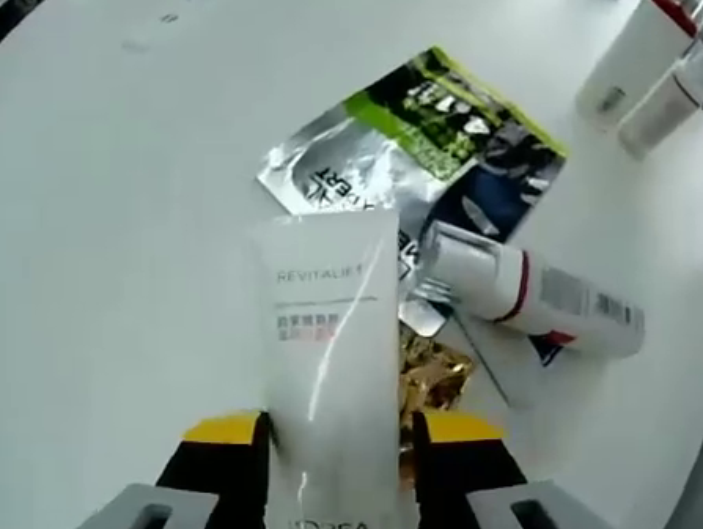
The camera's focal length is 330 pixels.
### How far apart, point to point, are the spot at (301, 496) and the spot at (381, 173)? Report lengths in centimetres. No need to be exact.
15 cm.

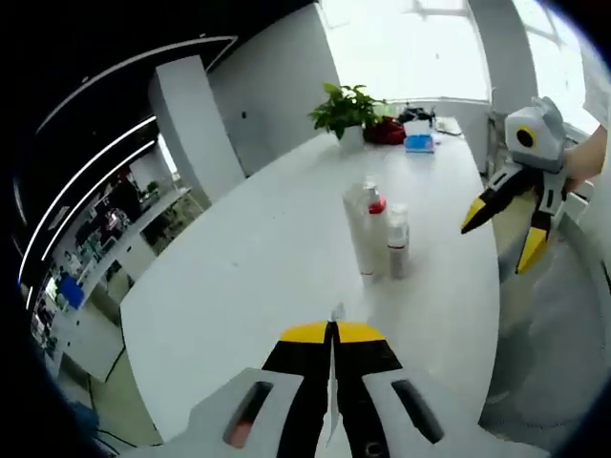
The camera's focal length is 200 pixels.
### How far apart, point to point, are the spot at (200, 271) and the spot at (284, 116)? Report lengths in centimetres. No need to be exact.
255 cm.

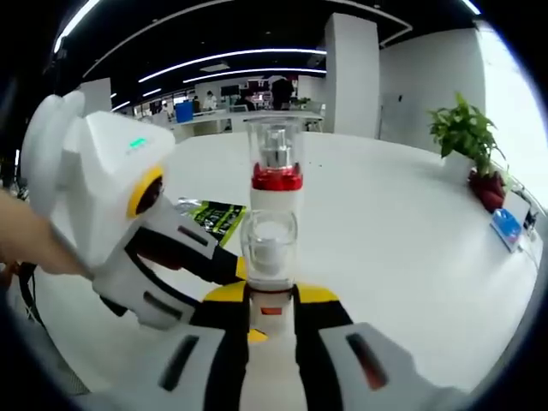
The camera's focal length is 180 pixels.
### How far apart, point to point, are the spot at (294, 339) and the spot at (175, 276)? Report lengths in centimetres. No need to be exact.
16 cm.

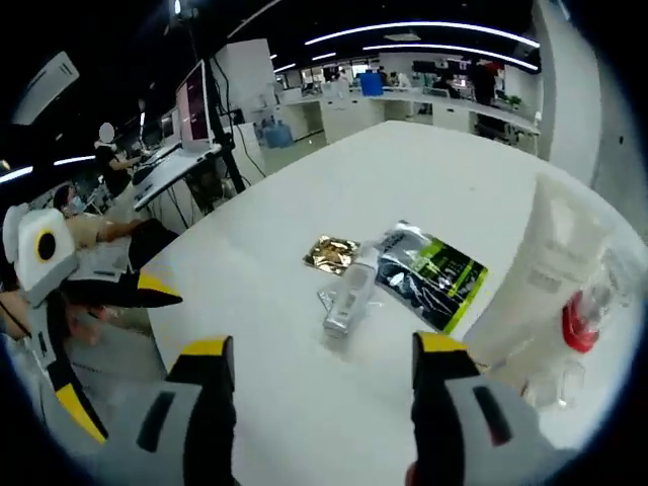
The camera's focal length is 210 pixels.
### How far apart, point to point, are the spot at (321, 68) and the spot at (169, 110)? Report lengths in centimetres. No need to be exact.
471 cm.

